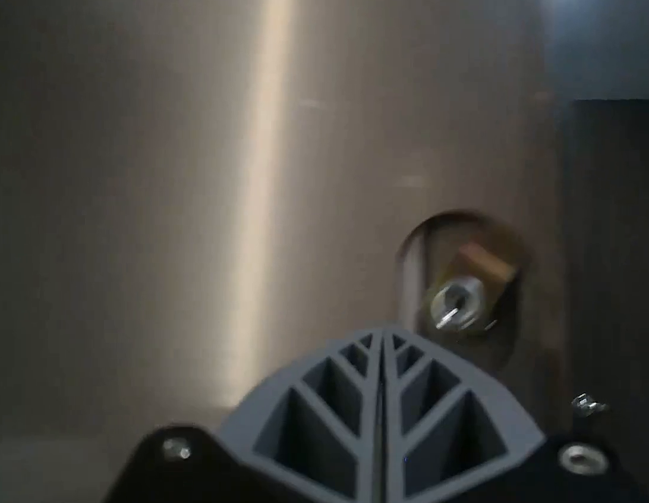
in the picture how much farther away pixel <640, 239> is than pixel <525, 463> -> Approx. 2.4 m
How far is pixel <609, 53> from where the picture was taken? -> Approx. 2.6 m
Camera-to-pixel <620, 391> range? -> Approx. 2.5 m
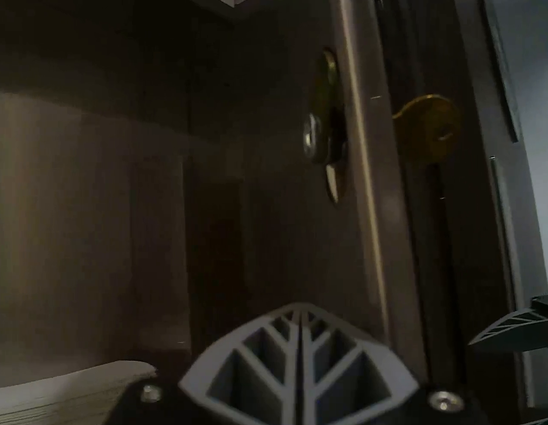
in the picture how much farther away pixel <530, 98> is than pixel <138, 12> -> Approx. 2.1 m
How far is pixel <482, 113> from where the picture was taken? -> Approx. 0.4 m
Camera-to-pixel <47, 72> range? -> Approx. 0.4 m
